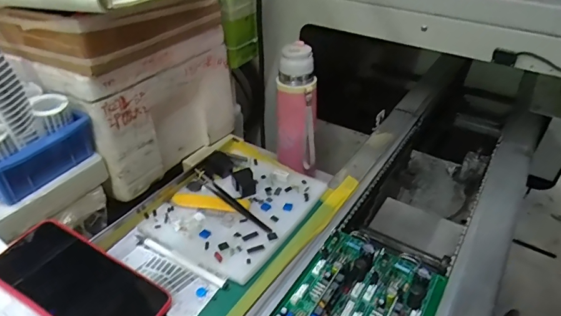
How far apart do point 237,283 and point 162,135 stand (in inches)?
11.03

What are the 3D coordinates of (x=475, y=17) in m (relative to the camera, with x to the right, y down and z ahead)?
(0.274, -0.198, 0.569)

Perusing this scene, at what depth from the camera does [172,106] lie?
1.982 ft

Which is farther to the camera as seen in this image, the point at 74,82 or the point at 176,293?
the point at 74,82

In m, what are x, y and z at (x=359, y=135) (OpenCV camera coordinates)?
(0.153, -0.043, 0.783)

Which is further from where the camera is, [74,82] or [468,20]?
[468,20]

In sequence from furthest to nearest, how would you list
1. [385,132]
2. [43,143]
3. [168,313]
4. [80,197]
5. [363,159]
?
[385,132] > [363,159] > [80,197] > [43,143] > [168,313]

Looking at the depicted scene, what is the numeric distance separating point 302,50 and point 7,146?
1.304 feet

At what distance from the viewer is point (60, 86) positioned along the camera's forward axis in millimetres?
505

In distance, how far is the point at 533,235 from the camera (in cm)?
70.2

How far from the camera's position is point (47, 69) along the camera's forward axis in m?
0.511

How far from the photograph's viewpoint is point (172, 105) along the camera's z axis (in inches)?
23.75

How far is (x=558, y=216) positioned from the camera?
0.664m

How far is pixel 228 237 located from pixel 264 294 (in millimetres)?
81

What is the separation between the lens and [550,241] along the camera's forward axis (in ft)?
2.288

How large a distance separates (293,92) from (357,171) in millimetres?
154

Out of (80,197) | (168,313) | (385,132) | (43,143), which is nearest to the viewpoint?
(168,313)

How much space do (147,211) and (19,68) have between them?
0.270m

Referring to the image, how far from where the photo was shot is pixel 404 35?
63.7 cm

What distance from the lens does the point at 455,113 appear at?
102.6 cm

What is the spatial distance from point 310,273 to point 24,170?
0.339 m

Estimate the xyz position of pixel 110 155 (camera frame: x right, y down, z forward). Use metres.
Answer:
(-0.226, -0.003, 0.541)

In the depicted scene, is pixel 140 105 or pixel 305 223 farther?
pixel 140 105
